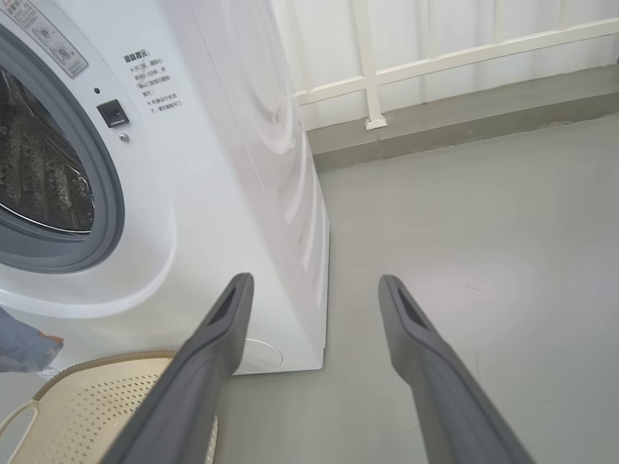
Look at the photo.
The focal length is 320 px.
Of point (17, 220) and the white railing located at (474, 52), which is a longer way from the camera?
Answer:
The white railing located at (474, 52), I'd say.
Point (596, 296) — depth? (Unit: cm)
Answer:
Close to 46.4 cm.
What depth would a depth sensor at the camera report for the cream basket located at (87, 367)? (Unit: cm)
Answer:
The cream basket located at (87, 367) sits about 47.2 cm away.
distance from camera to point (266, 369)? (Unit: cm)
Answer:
48.4 cm from the camera.
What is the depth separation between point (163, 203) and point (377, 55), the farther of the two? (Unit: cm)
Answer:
60.3 cm behind.
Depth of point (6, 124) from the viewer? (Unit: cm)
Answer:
The camera is 52.2 cm from point (6, 124).
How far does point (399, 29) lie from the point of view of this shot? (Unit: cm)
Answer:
It's roughly 88.2 cm from the lens.
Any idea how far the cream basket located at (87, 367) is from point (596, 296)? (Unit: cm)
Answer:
Roughly 78.9 cm in a straight line.
